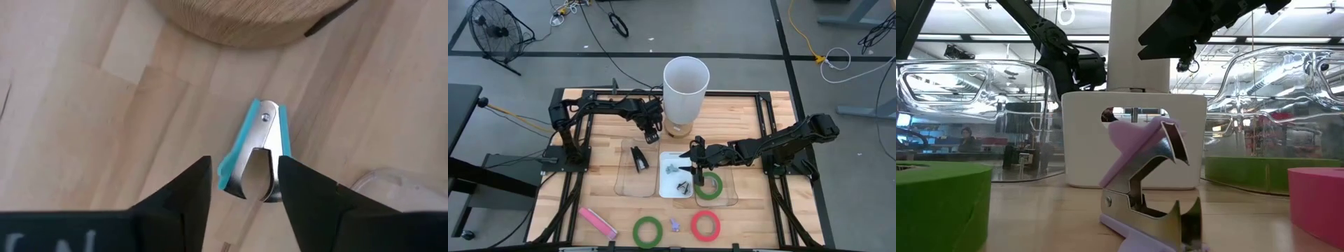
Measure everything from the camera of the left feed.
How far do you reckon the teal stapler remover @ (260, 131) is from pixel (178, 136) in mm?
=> 50
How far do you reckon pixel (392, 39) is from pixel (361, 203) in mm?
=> 128
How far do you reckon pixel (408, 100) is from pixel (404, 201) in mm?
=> 68
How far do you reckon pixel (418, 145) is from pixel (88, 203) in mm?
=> 215
